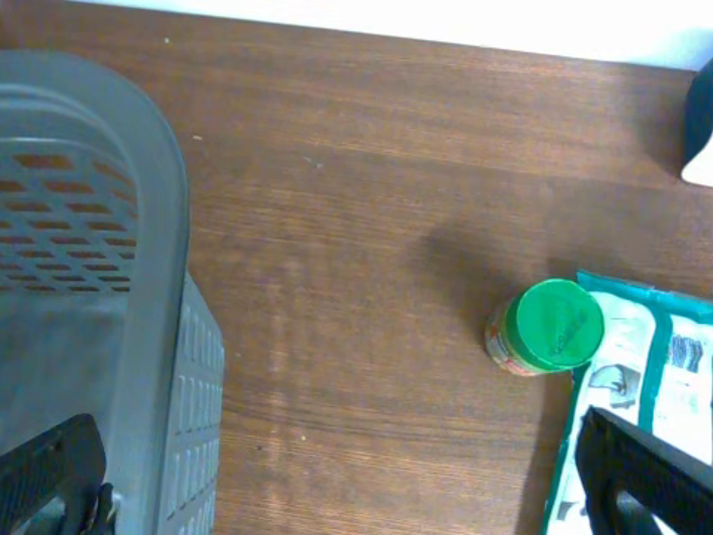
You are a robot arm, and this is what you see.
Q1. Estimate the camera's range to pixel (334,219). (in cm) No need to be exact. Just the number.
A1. 47

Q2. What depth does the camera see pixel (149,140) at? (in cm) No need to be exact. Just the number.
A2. 17

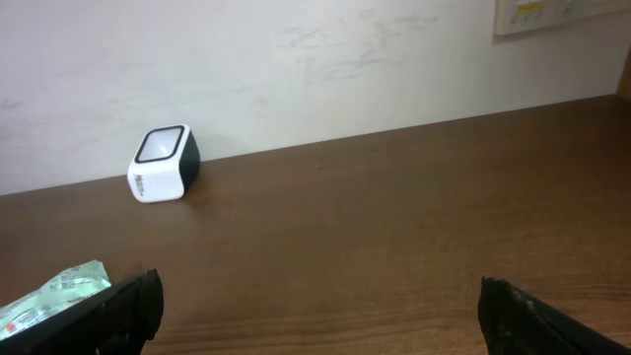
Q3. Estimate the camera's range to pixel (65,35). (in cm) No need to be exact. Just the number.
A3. 53

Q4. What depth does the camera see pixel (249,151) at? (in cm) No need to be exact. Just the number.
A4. 64

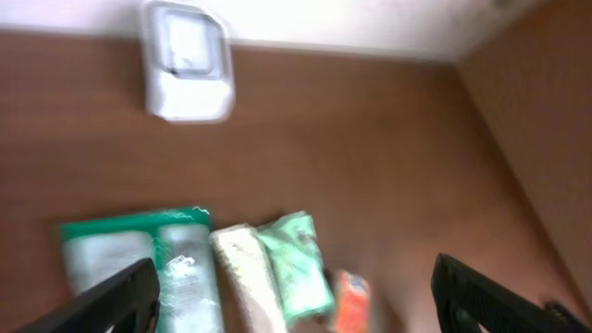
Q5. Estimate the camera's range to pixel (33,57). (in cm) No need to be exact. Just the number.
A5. 35

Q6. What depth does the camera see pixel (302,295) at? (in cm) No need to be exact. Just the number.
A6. 36

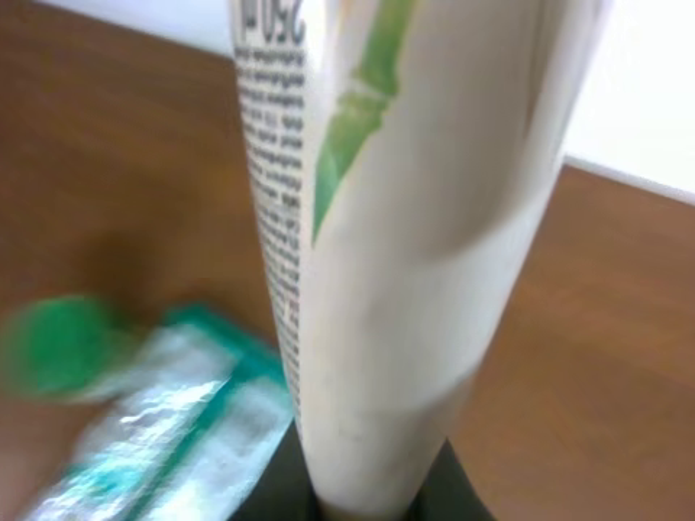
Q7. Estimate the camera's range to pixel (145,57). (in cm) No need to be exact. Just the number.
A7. 52

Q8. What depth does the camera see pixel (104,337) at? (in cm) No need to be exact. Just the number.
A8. 34

